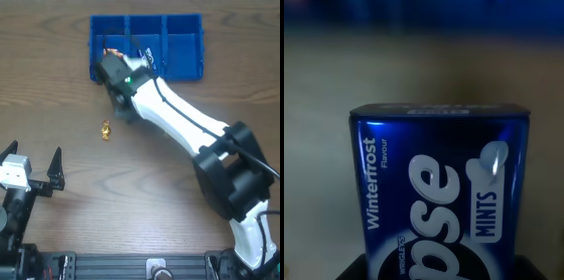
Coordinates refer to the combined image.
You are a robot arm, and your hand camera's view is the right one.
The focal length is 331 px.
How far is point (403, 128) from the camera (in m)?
0.07
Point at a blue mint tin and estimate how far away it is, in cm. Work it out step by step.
Pixel: (442, 213)
Edge pixels: (363, 218), (516, 218)
Apparent size = 516 - 363 = 153 px
Physical size ≈ 3.2 cm
Depth = focal length · physical size / apparent size = 331 · 3.2 / 153 = 6.9 cm
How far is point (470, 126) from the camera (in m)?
0.06
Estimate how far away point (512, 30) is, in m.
0.16
